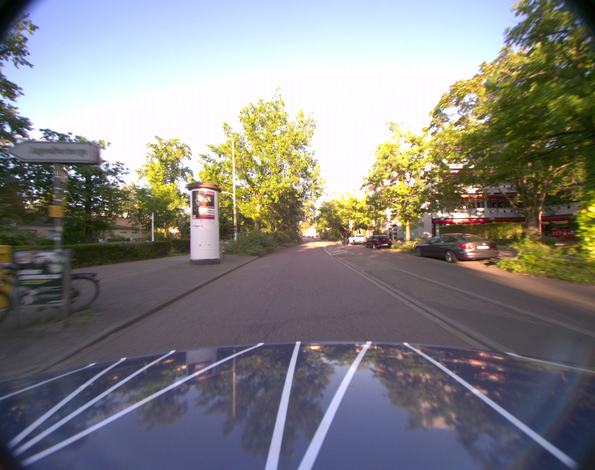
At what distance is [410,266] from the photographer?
10.6 metres

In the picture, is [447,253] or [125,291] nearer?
[125,291]

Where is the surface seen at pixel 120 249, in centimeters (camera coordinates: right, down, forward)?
(-949, 67, 1110)

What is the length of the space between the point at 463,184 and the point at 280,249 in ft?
67.1

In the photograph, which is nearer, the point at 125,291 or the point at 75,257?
the point at 125,291

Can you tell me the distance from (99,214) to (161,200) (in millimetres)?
6726

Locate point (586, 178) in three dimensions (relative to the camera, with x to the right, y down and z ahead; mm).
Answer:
(8987, -1846, 6534)

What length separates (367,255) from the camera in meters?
15.6

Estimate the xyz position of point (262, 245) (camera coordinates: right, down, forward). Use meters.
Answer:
(-3.48, 0.77, 19.87)

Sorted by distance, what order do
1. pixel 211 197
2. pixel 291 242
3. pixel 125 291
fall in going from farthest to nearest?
pixel 291 242, pixel 211 197, pixel 125 291

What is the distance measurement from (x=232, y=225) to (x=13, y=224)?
82.0 feet

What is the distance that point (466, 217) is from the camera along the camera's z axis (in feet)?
116

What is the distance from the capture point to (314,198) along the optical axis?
24.3 meters

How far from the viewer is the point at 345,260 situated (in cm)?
1264

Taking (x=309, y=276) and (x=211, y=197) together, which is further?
(x=211, y=197)

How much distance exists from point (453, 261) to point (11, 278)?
1430 centimetres

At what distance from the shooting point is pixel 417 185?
54.4ft

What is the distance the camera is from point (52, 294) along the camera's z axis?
3377 mm

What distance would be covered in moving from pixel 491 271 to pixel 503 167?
204 inches

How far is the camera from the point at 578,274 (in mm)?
6383

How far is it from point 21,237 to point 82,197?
814 cm

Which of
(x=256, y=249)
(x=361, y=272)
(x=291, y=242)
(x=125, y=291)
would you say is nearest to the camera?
(x=125, y=291)

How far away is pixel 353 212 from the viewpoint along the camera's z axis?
115 ft
